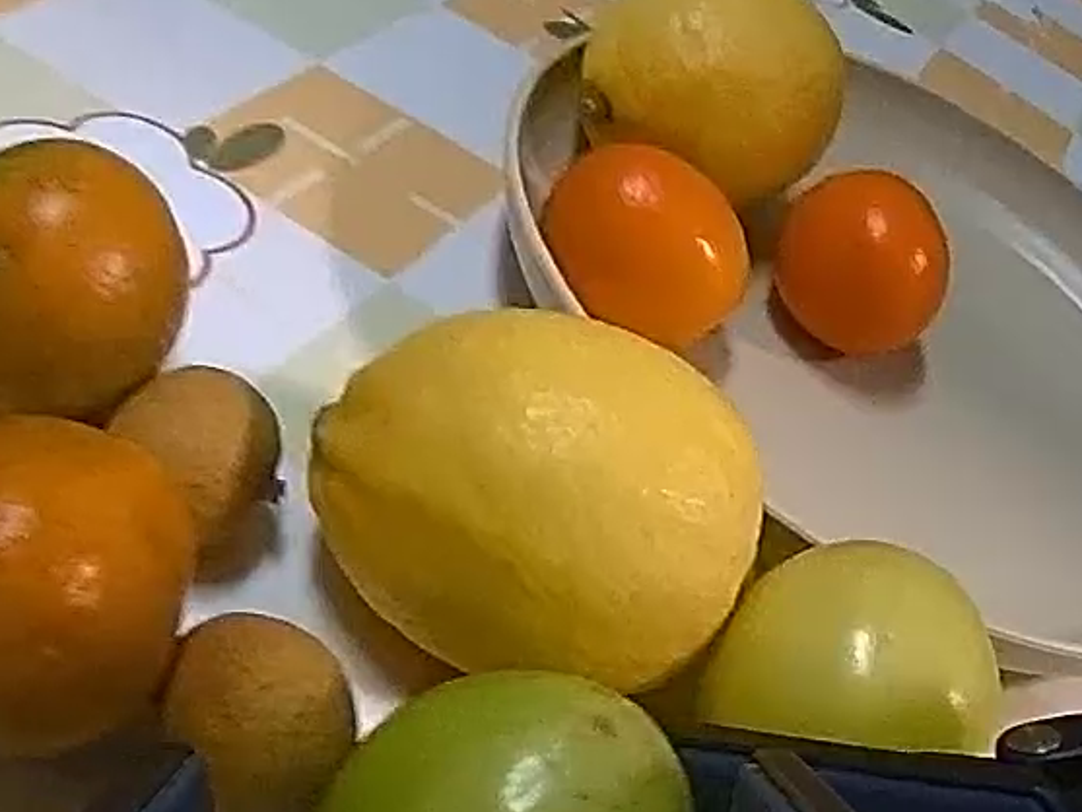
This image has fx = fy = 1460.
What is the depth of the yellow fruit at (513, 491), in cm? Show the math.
Real size ~ 6.4 cm
Endpoints: (310, 464), (759, 525)
Apparent size = sqrt((759 - 310)**2 + (525 - 464)**2) = 453 px
Depth = focal length * real size / apparent size = 1460 * 6.4 / 453 = 20.6 cm
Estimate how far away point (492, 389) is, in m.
0.196
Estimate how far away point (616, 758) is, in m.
0.158
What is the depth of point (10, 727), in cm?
16.4
